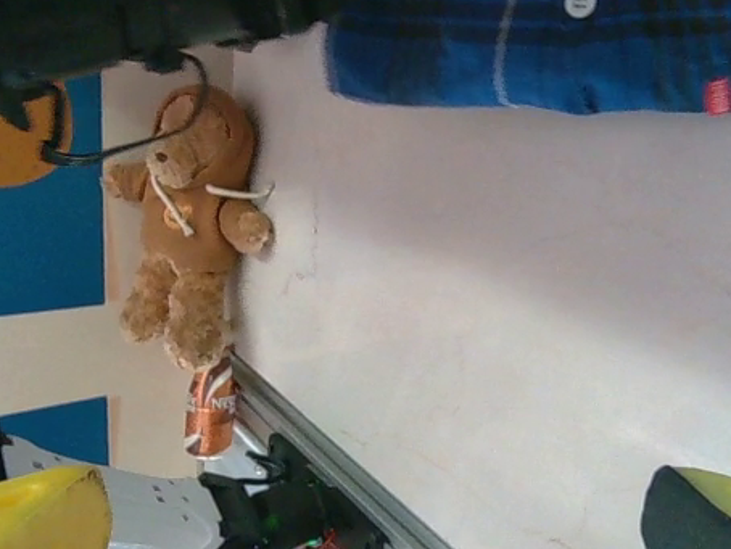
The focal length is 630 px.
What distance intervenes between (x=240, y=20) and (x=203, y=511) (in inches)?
15.98

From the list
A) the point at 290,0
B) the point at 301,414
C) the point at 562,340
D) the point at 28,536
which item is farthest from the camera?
the point at 301,414

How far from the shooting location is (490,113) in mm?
409

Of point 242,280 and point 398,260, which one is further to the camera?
point 242,280

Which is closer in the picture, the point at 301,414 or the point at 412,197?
the point at 412,197

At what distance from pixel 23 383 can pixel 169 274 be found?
0.717 ft

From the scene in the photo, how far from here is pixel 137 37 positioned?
0.834 ft

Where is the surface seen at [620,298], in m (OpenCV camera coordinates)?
(0.140, 0.013, 0.344)

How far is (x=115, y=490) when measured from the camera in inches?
18.03

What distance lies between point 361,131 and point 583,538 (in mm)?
343

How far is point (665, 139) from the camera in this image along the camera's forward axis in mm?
316

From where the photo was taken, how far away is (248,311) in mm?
742

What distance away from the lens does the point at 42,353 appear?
29.13 inches

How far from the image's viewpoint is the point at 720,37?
0.249 metres

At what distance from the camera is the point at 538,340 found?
393 mm

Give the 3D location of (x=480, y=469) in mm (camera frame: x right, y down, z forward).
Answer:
(81, 137, 445)

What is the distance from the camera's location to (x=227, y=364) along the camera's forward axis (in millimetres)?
774

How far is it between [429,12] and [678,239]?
16.8cm

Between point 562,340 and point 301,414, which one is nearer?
point 562,340

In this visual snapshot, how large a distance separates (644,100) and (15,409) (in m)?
0.746

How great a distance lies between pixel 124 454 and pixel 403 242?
56.4 centimetres

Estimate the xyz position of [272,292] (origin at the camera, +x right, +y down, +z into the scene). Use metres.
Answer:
(-0.100, 0.019, 0.686)

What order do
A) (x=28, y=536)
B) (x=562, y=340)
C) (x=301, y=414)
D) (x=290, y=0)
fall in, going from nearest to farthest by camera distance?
(x=28, y=536), (x=290, y=0), (x=562, y=340), (x=301, y=414)
